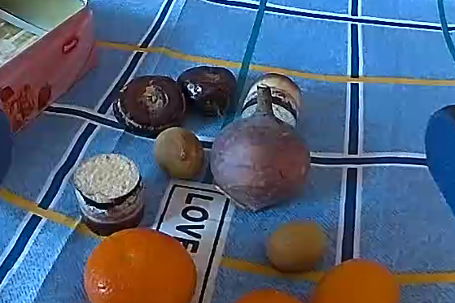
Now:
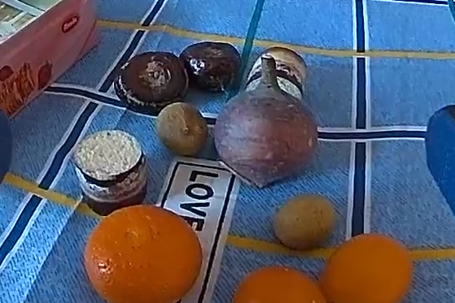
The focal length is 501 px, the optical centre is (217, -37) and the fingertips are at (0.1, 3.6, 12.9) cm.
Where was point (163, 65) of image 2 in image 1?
[161, 89]
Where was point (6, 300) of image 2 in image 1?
out of view
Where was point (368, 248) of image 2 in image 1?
[357, 272]
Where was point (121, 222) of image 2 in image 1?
[119, 244]
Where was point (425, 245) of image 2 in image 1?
[412, 270]
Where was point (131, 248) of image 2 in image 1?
[128, 269]
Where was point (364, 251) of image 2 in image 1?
[352, 275]
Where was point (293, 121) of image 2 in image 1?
[286, 149]
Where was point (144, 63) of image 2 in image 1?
[142, 87]
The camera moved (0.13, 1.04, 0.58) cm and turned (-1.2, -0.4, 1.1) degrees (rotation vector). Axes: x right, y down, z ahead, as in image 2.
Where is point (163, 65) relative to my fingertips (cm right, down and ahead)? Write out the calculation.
In image 1: (161, 89)
Lens distortion: too large to triangulate
Depth by eye ≈ 28.5 cm
Right of the camera ≈ -3.2 cm
Down from the camera ≈ 5.9 cm
Offset = (right, down, depth) - fingertips = (-3.2, 5.9, 28.5) - (0.1, 3.6, 12.9) = (-3.3, 2.3, 15.6) cm
Between the fingers? no
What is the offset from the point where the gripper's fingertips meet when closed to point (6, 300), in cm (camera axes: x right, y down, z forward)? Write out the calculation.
In image 1: out of view, so can't triangulate
Depth by eye ≈ 16.1 cm
Right of the camera ≈ -8.9 cm
Down from the camera ≈ 14.2 cm
Offset = (right, down, depth) - fingertips = (-8.9, 14.2, 16.1) - (0.1, 3.6, 12.9) = (-9.0, 10.6, 3.2) cm
Between the fingers? no
